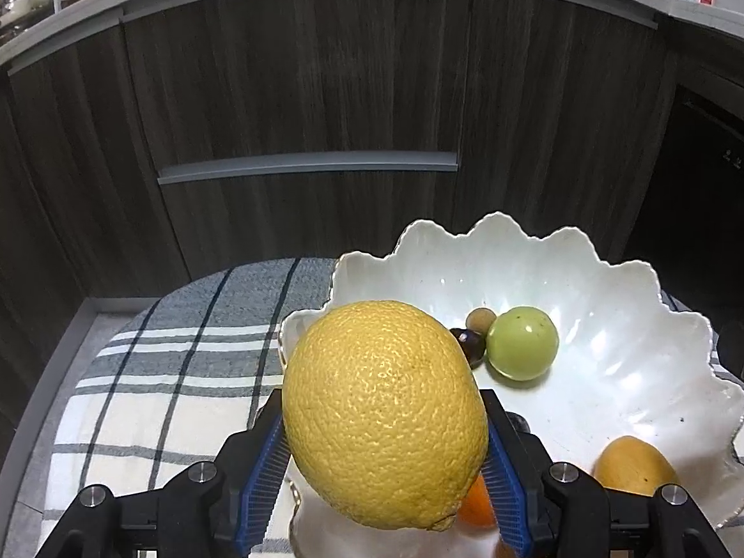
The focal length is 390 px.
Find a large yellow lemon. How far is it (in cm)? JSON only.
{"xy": [385, 414], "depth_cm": 7.9}
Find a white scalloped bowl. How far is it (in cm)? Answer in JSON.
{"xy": [630, 323], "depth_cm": 24.8}
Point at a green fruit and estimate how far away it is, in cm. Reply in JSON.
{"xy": [523, 344], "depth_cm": 23.2}
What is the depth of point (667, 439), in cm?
19.8
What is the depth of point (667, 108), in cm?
52.9
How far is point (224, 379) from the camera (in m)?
0.265
